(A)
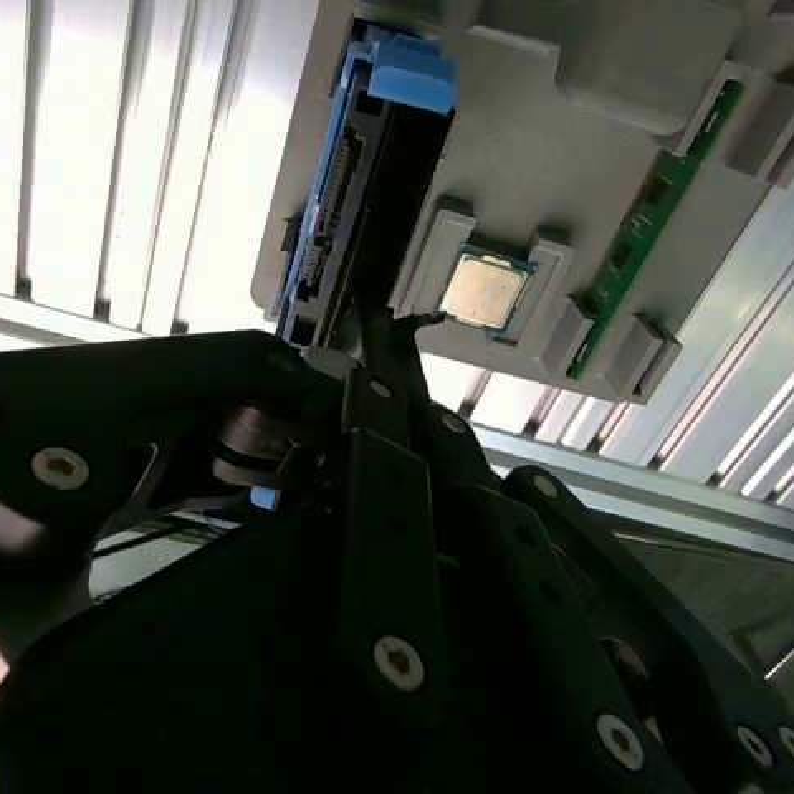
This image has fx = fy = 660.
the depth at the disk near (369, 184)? It's about 14.2 cm away.
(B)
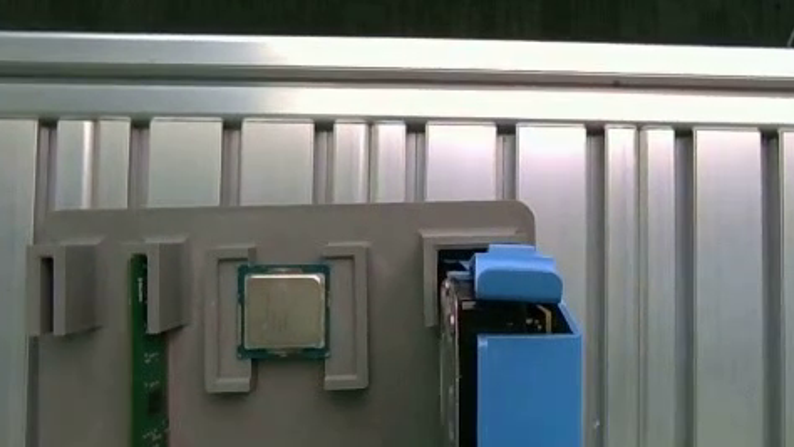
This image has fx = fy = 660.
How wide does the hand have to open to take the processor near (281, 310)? Around 3.6 cm across.
